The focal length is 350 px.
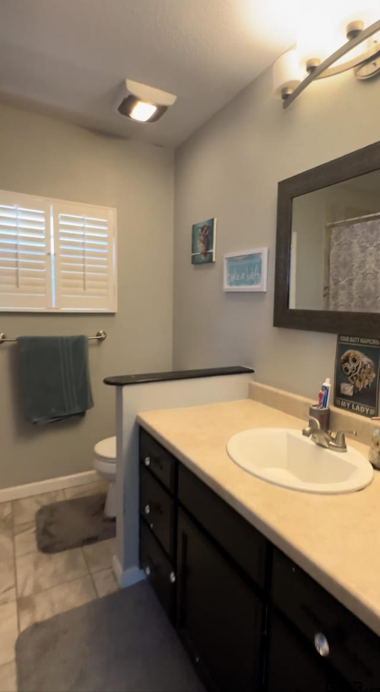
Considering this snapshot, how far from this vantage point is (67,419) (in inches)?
92.7

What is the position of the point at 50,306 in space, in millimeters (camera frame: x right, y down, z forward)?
(-877, -249, 2221)

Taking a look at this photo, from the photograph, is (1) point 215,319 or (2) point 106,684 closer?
(2) point 106,684

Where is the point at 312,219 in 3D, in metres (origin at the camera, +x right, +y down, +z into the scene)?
(0.49, -0.50, 1.41)

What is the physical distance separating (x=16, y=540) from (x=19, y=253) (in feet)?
5.27

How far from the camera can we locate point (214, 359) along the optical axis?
83.7 inches

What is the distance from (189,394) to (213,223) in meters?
1.04

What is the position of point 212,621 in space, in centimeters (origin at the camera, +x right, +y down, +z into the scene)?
(7, 82, 105)

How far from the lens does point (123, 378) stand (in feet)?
5.02

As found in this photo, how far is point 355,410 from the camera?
1270 mm

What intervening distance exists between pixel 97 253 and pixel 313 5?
1.61 meters

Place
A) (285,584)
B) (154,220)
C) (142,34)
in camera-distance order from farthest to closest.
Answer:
(154,220)
(142,34)
(285,584)

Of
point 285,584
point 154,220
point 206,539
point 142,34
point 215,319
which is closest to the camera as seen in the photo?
point 285,584

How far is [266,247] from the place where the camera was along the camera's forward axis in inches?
65.6

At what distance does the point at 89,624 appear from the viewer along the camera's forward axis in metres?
1.42

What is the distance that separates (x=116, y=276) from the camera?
2.41 metres

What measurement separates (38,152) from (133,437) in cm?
178

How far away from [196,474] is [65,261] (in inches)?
66.6

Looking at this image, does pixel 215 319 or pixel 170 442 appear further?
pixel 215 319

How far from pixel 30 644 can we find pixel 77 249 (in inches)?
77.8

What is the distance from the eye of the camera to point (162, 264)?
257 centimetres

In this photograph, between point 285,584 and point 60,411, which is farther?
point 60,411

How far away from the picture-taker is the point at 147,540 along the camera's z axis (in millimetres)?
1509
